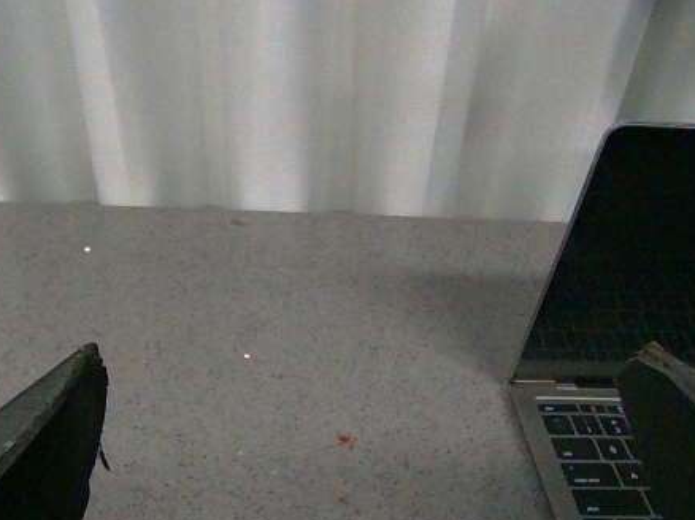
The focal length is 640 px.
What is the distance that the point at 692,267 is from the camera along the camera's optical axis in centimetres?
38.2

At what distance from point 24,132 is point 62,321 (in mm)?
237

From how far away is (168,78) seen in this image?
0.571m

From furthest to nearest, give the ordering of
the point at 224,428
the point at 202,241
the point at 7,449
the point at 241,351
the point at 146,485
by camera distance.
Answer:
1. the point at 202,241
2. the point at 241,351
3. the point at 224,428
4. the point at 146,485
5. the point at 7,449

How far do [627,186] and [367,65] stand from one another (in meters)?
0.302

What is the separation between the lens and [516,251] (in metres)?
0.605

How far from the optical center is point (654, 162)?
13.08 inches

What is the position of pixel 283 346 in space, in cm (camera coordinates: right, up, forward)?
(-4.8, -6.3, 46.8)

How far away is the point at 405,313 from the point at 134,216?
28.6 centimetres

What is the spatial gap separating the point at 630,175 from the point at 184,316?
0.325 m

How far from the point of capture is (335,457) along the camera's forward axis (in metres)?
0.390

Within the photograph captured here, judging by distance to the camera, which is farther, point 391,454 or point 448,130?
point 448,130

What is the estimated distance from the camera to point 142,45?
544 mm

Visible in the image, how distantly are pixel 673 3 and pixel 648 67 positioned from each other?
0.193ft

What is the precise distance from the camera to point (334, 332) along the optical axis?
1.596 ft

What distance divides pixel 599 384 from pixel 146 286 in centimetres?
35.2

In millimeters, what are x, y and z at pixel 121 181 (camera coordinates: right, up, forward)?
(-221, 76, 603)

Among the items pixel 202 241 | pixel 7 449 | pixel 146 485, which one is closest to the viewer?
pixel 7 449

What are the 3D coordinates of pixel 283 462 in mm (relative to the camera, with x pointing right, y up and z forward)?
(-39, -121, 383)

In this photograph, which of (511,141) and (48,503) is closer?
(48,503)

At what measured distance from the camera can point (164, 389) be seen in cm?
42.3

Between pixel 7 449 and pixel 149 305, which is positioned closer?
pixel 7 449

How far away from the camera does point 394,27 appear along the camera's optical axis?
546mm
